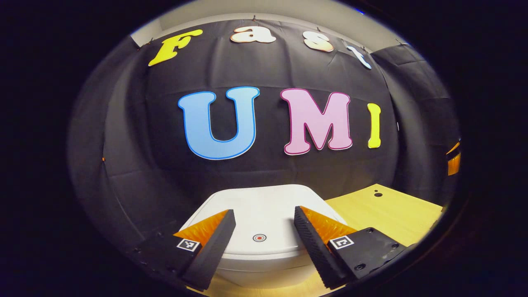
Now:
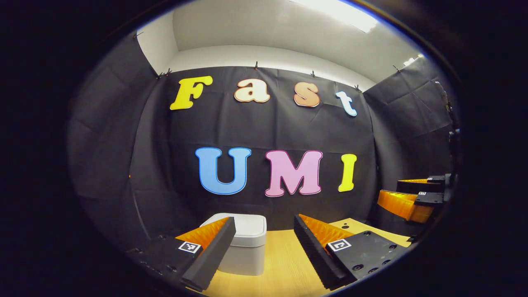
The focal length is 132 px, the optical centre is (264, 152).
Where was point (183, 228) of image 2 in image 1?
[178, 218]
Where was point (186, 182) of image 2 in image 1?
[170, 150]
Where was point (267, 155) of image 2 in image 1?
[283, 94]
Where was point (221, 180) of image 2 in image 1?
[218, 136]
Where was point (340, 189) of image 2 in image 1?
[369, 144]
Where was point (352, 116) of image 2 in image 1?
[368, 68]
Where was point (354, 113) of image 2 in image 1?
[369, 66]
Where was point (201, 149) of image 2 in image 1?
[186, 97]
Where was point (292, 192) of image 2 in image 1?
[320, 146]
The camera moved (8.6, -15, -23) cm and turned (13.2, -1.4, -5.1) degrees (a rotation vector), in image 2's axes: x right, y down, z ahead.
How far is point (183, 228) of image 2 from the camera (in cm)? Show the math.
In image 1: (178, 218)
Lens distortion: too large to triangulate
Estimated depth ~ 66.0 cm
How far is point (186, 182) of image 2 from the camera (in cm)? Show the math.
In image 1: (170, 150)
Lens distortion: too large to triangulate
Estimated depth ~ 69.1 cm
